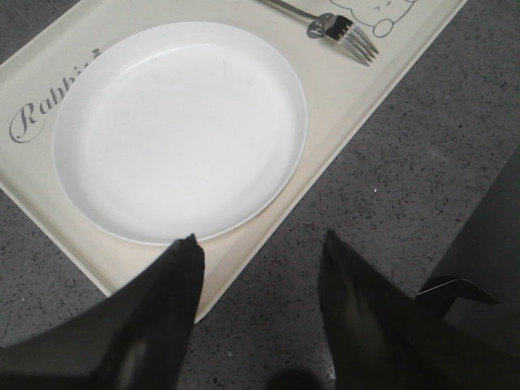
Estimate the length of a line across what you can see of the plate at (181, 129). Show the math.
Real span: about 18.4 cm
Edges: (53, 149), (307, 115)
Span in the image = sqrt((307 - 53)^2 + (149 - 115)^2) = 256 px
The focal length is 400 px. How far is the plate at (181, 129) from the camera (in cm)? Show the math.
Distance from the camera = focal length * real span / span in the image = 400 * 18.4 / 256 = 28.7 cm
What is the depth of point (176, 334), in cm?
9.7
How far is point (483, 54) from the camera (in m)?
0.31
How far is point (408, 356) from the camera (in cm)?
6.9
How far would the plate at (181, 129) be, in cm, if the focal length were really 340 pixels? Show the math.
Distance from the camera = focal length * real span / span in the image = 340 * 18.4 / 256 = 24.4 cm
